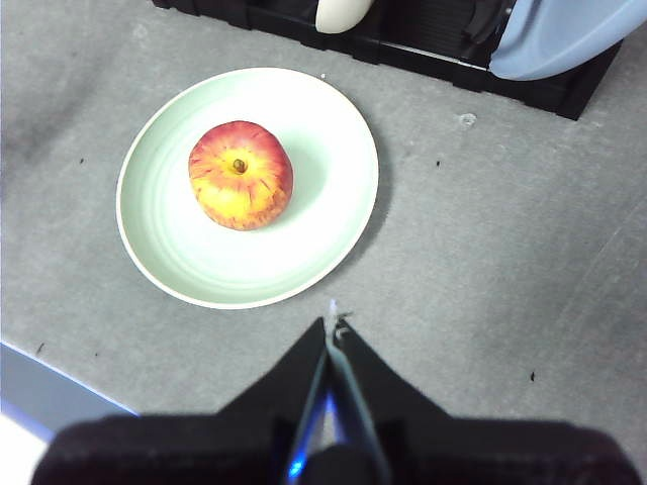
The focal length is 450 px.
| depth to the spot at (x=328, y=234) (cm) | 34.4 |
| the spot at (x=594, y=93) compared to the spot at (x=52, y=75), nearer | spot at (x=594, y=93) |
| the green plate at (x=329, y=222) / the spot at (x=328, y=234) distance (cm) | 1.0 |
| d(the spot at (x=433, y=100), the spot at (x=594, y=93)) (cm) | 12.3 |
| the green plate at (x=329, y=222) depth (cm) | 34.7 |
| depth of the spot at (x=409, y=268) (cm) | 32.6 |
